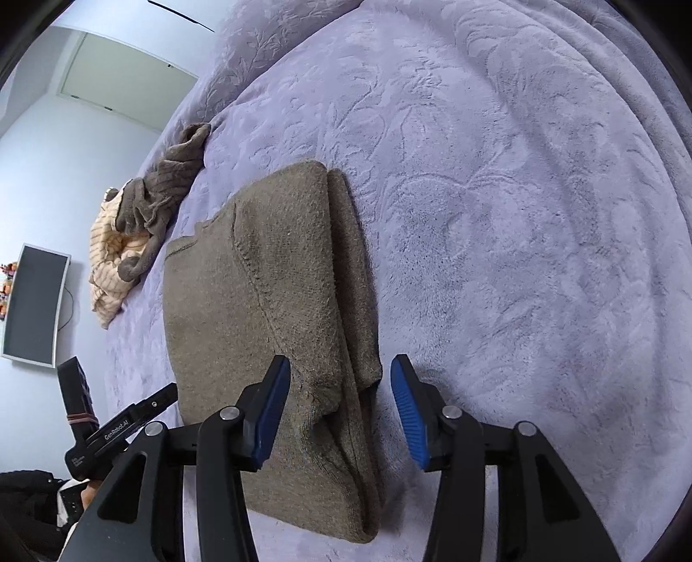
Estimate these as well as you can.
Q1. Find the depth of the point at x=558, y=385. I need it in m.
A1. 0.09 meters.

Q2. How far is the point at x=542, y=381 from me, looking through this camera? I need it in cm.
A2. It's 10 centimeters away.

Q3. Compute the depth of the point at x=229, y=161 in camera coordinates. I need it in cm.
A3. That's 32 centimeters.

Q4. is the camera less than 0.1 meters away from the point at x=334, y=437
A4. No.

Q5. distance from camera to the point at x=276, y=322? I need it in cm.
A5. Looks like 16 centimeters.

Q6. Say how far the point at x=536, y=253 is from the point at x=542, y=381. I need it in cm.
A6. ~6 centimeters

